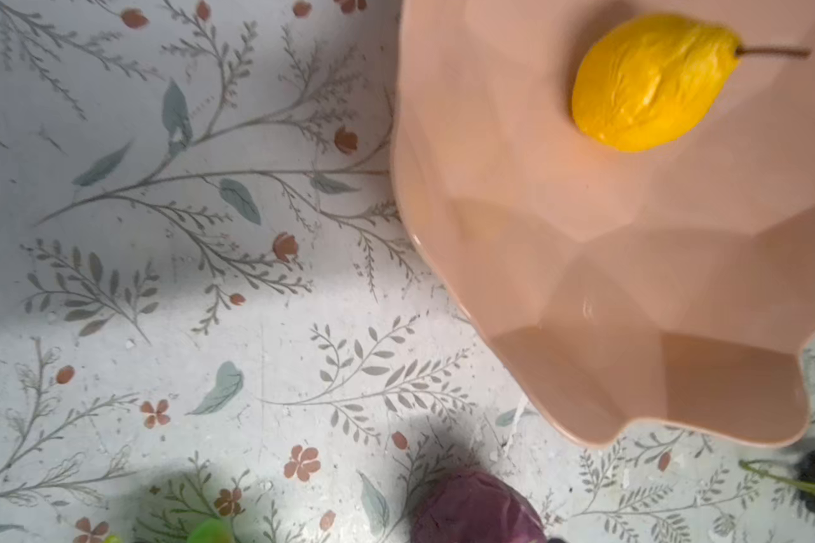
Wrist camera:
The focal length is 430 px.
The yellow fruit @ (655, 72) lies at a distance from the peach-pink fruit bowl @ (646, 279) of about 88 millimeters.
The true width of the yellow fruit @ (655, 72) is 53 millimeters.
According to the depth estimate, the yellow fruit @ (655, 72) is 176 millimeters from the camera.
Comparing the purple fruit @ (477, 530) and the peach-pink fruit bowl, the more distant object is the peach-pink fruit bowl.
